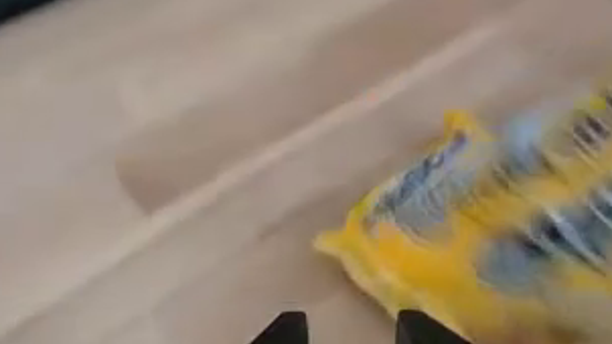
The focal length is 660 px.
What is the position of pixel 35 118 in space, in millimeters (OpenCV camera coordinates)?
(-153, -30, 369)

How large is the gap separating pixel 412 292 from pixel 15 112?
24.3 centimetres

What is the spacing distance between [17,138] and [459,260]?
0.823ft

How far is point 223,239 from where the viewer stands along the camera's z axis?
1.211 feet

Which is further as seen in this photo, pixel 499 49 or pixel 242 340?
pixel 499 49

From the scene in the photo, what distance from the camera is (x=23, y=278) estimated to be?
33.4cm

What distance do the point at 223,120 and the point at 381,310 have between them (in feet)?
0.481

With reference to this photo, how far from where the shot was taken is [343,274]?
14.89 inches

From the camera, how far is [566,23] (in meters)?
0.497

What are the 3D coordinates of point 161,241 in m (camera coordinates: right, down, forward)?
(-0.080, 0.039, 0.360)

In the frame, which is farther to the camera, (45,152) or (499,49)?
(499,49)

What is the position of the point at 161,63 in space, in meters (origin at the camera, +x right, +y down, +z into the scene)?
(-0.088, -0.065, 0.402)

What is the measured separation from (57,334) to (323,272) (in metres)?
0.148

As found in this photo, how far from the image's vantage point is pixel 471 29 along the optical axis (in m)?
0.472

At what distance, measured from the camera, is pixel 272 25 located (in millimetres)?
432

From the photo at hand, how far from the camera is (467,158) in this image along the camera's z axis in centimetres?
37.9

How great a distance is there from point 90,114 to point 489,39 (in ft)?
0.908

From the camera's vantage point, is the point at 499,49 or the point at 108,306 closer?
the point at 108,306

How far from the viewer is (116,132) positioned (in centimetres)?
37.8

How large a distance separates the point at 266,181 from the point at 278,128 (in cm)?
3.6

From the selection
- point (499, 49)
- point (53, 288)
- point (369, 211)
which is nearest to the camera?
point (53, 288)

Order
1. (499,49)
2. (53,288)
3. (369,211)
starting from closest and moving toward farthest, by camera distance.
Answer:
1. (53,288)
2. (369,211)
3. (499,49)

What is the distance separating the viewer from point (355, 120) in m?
0.420
